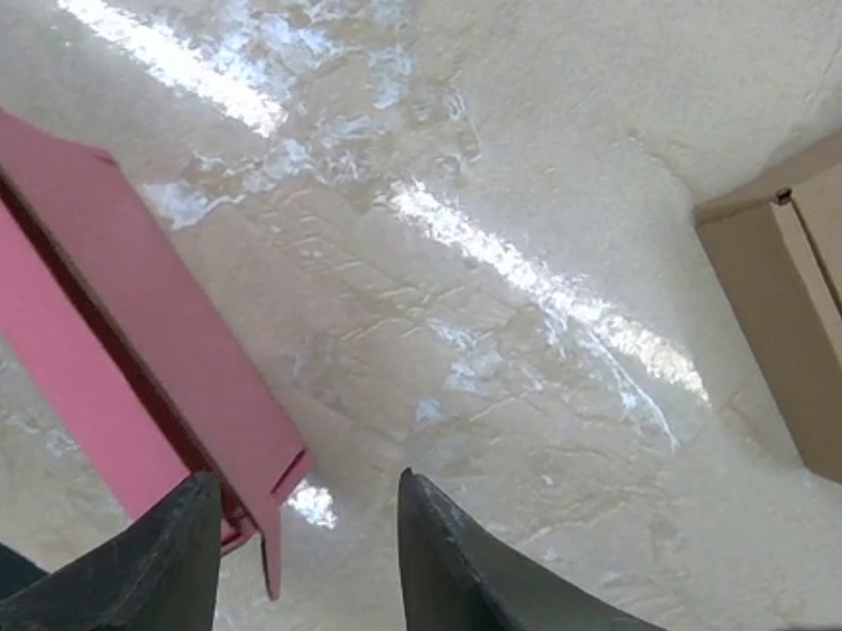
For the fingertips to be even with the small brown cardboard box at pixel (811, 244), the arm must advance eight centimetres.
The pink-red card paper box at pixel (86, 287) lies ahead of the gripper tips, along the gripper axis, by six centimetres.
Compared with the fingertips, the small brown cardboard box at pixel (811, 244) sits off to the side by thirteen centimetres to the right.
